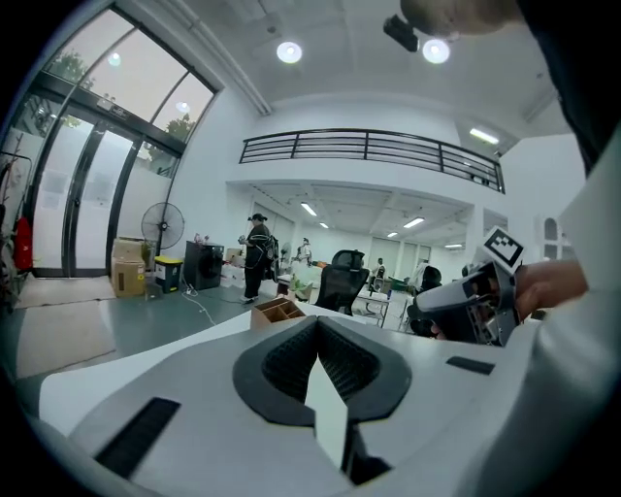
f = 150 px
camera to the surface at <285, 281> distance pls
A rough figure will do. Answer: Approximately 255 centimeters.
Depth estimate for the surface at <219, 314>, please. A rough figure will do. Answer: Approximately 169 centimeters.
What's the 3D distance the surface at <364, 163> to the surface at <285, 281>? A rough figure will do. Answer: Approximately 251 centimeters.
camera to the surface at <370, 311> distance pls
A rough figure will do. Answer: Approximately 245 centimeters.
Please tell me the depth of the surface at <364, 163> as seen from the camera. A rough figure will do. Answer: Approximately 229 centimeters.
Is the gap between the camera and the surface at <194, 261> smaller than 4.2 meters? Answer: Yes.
